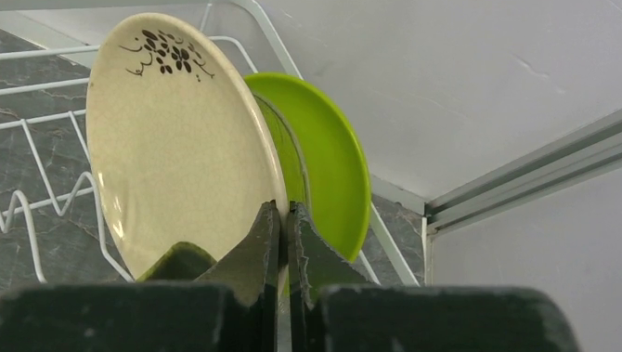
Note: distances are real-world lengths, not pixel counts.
direct distance point <554, 225>–point <453, 151>: 10 centimeters
depth of point <554, 225>: 35 centimeters
depth reading for point <282, 3>: 28 centimeters
